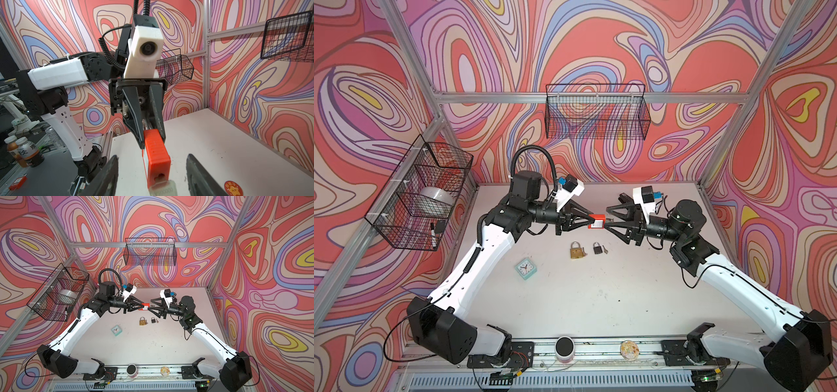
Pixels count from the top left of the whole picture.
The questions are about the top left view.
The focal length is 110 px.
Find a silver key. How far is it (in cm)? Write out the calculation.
Position in the image: (164, 187)
Opposite edges: (149, 188), (176, 188)
Span in pixels = 176 - 149 = 27 px
Physical span ≈ 2.4 cm
Distance from the camera = focal length * physical span / span in pixels = 110 * 2.4 / 27 = 9.8 cm
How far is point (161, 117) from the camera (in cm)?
14.2
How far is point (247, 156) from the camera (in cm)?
45.7
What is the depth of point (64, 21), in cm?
54.5
